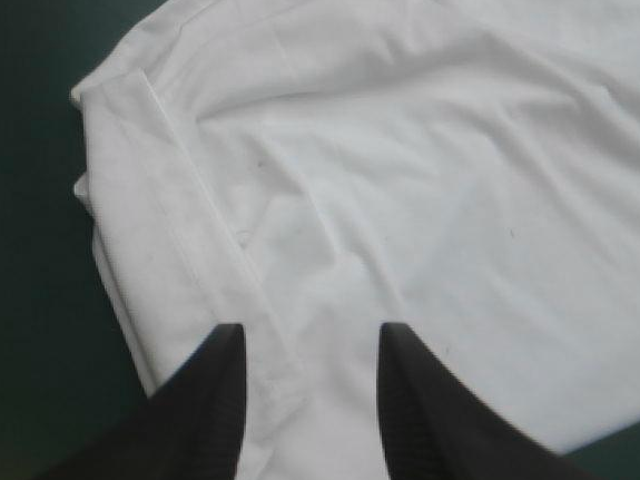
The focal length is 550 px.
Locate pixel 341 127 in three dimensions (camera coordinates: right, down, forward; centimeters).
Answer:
(1.2, -6.2, 30.2)

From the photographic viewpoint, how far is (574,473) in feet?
0.22

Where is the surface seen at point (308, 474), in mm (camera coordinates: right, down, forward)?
(-5, 106, 256)

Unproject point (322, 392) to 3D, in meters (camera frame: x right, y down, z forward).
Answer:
(0.001, 0.072, 0.264)

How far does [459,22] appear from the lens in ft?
1.08

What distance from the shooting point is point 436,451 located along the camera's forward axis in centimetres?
7.6

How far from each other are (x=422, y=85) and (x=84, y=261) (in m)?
0.21

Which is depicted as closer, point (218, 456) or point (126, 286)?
point (218, 456)

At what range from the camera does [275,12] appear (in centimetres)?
31.7

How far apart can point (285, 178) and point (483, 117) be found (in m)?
0.12

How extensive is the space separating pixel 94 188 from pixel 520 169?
22.7 centimetres

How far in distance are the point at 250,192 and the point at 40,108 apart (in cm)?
12.2

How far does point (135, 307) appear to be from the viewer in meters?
0.24

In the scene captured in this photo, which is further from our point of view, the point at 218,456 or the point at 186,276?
the point at 186,276

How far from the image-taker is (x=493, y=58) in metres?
0.33

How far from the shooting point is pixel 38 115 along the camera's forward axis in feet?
0.95

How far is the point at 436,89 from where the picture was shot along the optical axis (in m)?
0.32

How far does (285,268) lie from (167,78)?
122 millimetres

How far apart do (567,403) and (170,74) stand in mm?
267

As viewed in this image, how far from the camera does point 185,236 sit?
10.23 inches
